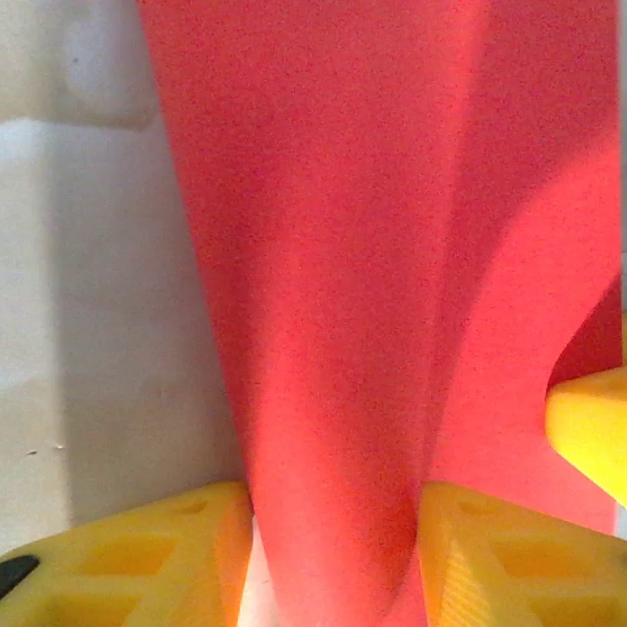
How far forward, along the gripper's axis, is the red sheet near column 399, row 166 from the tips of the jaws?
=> 2.0 cm.
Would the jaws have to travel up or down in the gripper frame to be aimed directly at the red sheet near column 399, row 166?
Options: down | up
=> up
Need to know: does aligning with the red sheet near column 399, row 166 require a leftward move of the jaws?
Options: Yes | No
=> No
